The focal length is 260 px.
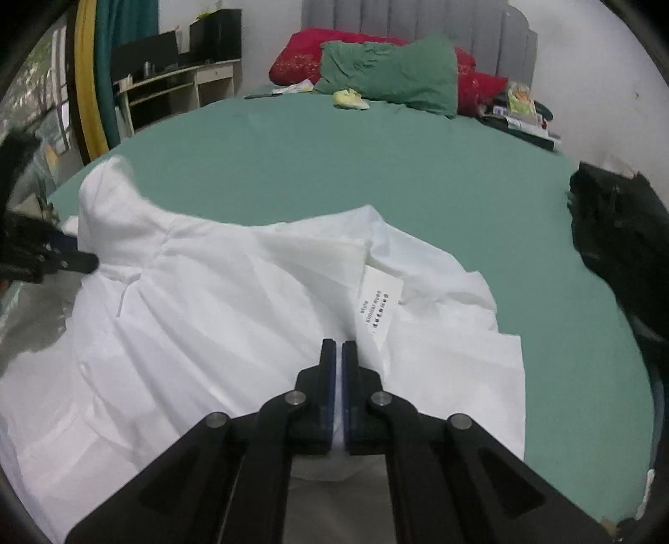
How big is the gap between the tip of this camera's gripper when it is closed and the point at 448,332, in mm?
71

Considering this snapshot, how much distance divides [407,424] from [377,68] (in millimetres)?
1058

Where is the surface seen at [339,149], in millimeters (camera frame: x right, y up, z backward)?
(2, 212, -385)

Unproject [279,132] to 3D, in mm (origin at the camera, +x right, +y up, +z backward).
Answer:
(-119, 291, -448)

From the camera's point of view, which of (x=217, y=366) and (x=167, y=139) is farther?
(x=167, y=139)

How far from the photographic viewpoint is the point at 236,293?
0.157 m

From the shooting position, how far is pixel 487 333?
15.1cm

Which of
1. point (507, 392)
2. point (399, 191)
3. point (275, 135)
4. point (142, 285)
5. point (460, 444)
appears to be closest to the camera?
point (460, 444)

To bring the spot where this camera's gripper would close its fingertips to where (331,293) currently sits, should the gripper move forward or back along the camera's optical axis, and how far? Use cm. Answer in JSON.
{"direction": "forward", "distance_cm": 2.6}

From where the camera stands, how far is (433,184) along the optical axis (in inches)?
12.43

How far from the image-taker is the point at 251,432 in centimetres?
6.4

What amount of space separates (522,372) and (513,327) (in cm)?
4.6

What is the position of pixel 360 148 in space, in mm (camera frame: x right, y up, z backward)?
(36, 217, -391)

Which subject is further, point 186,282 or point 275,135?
point 275,135

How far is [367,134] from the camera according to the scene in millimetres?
450

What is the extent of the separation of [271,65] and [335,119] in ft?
4.820

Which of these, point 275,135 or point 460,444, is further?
point 275,135

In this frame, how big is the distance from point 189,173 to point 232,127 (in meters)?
0.258

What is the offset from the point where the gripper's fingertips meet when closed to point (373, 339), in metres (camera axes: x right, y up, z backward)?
(0.018, 0.003, -0.008)

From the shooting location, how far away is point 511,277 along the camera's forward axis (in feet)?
0.671

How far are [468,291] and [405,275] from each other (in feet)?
0.165

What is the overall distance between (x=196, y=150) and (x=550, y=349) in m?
0.606

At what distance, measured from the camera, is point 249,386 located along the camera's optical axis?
4.62 inches

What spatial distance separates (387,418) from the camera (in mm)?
68

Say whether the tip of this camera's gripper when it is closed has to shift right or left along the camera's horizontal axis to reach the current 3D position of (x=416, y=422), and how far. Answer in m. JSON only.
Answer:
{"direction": "right", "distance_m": 0.022}

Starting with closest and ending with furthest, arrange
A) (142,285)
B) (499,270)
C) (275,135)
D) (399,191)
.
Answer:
(142,285) < (499,270) < (399,191) < (275,135)

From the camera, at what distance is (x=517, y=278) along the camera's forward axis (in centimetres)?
20.3
